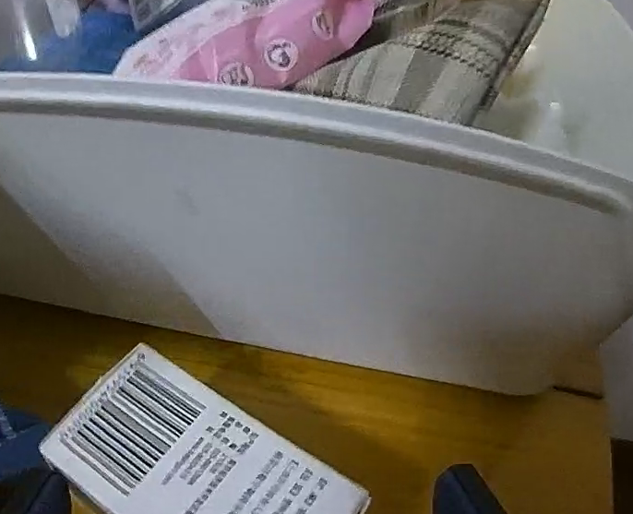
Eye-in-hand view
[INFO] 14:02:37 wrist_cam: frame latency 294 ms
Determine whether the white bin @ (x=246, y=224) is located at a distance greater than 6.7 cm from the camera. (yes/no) Yes.
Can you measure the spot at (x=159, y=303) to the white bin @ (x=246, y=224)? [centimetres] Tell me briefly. 4.9 cm or so.
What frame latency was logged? The logged frame latency was 294 ms.
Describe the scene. A large white plastic container stands on a yellowish-brown wooden surface, holding a pink package, checked fabric and other items. In front of it lies a small white box with a barcode and printed text. Dark tips, probably the gripper's, show at the bottom edge.
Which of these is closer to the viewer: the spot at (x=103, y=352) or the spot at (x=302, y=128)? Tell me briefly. It looks like the spot at (x=302, y=128) is nearer.
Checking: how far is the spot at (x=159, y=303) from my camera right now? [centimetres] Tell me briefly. Looks like 16.4 cm.
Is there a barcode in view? Yes, there is a barcode on the small box at the lower left.
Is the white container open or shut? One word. Open
